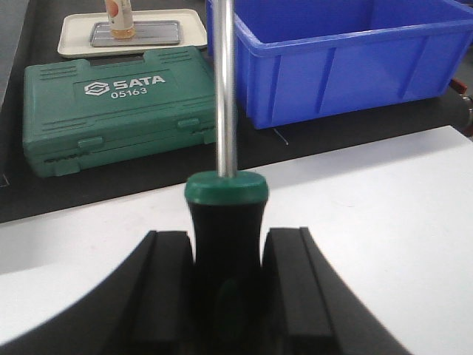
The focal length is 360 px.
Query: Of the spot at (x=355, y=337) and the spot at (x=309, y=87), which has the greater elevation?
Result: the spot at (x=355, y=337)
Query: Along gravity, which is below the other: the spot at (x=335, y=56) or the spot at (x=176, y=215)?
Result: the spot at (x=176, y=215)
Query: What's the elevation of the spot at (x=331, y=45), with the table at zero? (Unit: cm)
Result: about 20.1 centimeters
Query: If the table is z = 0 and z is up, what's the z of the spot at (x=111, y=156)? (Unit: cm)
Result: about 5.8 centimeters
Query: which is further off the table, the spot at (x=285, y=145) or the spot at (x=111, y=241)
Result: the spot at (x=285, y=145)
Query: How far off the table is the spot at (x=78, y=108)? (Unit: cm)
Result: about 11.0 centimeters
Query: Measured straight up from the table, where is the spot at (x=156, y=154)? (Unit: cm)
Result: about 3.7 centimeters
